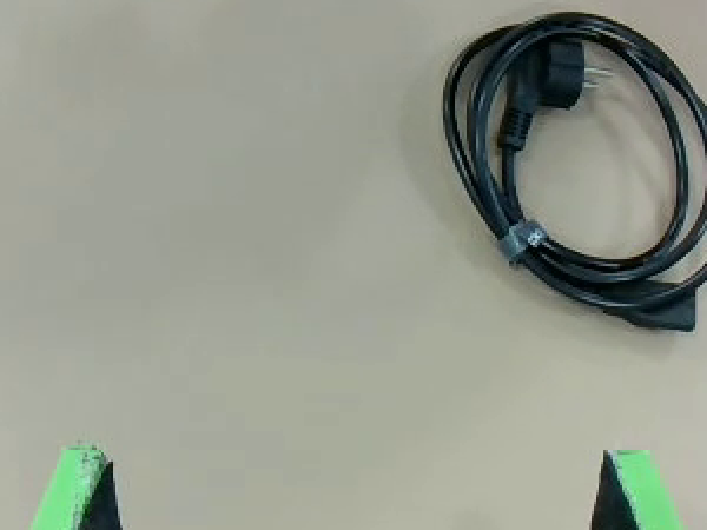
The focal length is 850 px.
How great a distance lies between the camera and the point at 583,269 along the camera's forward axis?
1.317 feet

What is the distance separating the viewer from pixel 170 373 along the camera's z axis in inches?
14.89

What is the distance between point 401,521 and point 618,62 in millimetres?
276

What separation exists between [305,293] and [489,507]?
132 mm

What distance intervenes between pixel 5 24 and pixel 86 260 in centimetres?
14.2

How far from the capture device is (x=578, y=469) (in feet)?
1.278

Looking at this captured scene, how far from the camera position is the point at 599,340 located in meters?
0.409

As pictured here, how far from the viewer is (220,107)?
1.368 feet

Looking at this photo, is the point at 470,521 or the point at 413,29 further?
the point at 413,29

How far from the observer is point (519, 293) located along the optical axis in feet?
1.346

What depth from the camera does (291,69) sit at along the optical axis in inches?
16.83

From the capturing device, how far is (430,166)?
1.387 feet

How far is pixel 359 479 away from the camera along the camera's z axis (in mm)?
376

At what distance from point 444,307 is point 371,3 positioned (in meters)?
0.170

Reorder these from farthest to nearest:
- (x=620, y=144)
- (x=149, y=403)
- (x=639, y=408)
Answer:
1. (x=620, y=144)
2. (x=639, y=408)
3. (x=149, y=403)

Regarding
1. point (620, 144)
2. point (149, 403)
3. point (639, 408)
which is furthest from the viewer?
point (620, 144)

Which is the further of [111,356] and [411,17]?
[411,17]

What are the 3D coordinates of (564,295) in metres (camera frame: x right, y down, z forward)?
(0.101, 0.015, 0.401)

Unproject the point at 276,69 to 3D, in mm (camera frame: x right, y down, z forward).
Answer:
(-39, -100, 426)

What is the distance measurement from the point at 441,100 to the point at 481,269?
0.302ft

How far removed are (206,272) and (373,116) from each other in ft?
0.381

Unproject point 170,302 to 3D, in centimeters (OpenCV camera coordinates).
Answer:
(-8.4, 1.8, 38.7)

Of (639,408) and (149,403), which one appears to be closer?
(149,403)
